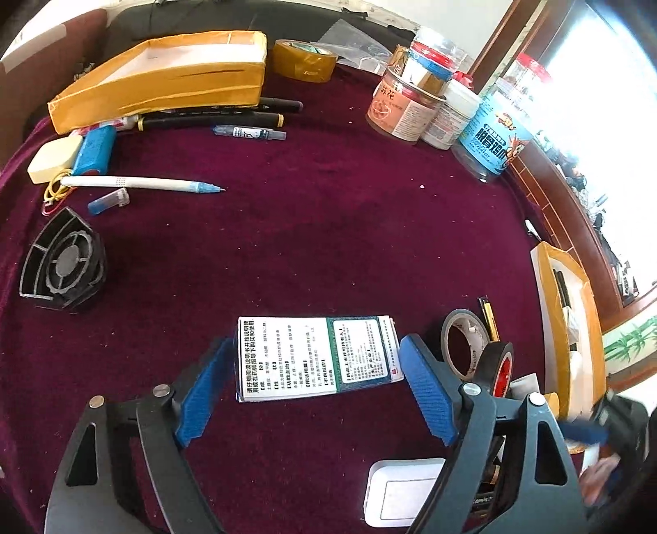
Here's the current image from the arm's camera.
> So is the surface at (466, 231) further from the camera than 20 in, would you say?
No
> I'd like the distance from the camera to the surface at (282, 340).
About 4.2 in
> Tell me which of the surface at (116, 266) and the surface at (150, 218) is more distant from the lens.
The surface at (150, 218)
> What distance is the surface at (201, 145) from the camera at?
About 7.3 in
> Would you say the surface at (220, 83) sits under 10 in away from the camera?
Yes
